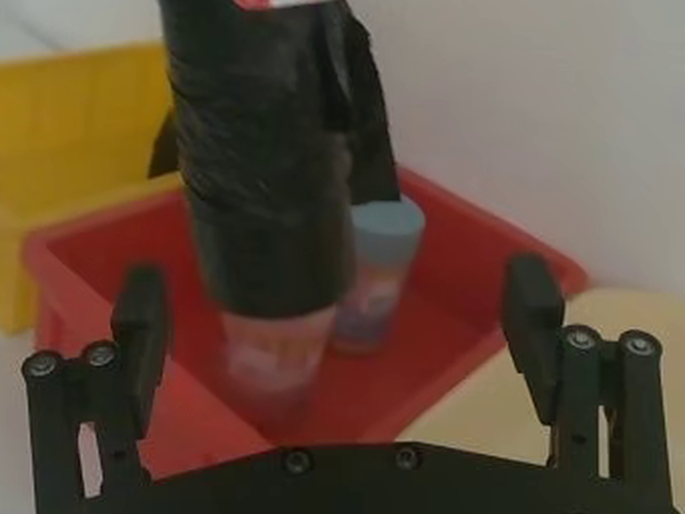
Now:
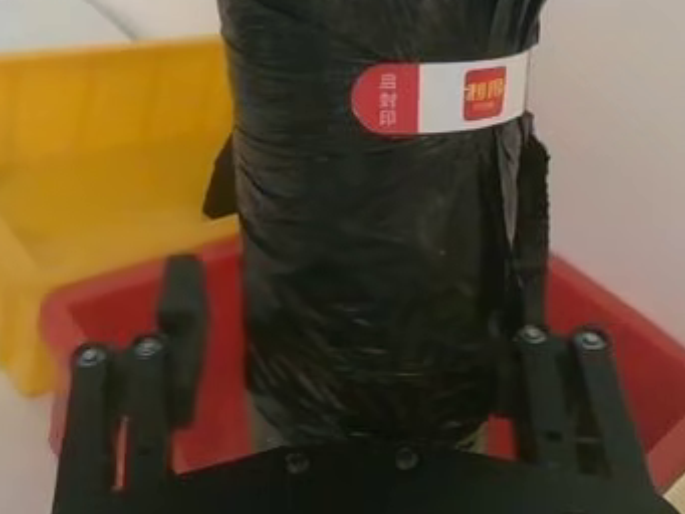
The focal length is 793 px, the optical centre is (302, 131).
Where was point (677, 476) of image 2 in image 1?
hidden
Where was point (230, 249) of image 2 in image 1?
[175, 196]
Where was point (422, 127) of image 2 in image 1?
[272, 2]
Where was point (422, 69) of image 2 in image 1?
out of view
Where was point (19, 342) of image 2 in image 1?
[1, 289]
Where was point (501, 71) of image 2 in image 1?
out of view
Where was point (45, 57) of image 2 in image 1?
out of view
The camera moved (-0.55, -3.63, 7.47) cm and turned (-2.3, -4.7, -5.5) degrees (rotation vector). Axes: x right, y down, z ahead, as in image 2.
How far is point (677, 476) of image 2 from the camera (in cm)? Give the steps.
Match in image 1: hidden, so can't triangulate
Depth ≈ 27.9 cm
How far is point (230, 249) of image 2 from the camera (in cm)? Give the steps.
Match in image 1: (175, 196)
Lens distortion: small
With the camera's turn undone = (175, 196) rotated by (2.3, 4.7, 5.5) degrees = (237, 154)
Shift in y = 154 − 249 = -95 px
Pixels from centre = 154 − 131 = 23 px
Depth = (focal length × move down − pixels from centre × move ahead) / shift = (793 × (-3.63) − 23 × 7.47) / (-95) = (-2878.59 − 171.81) / (-95) = -3050.4 / (-95) = 32.1 cm
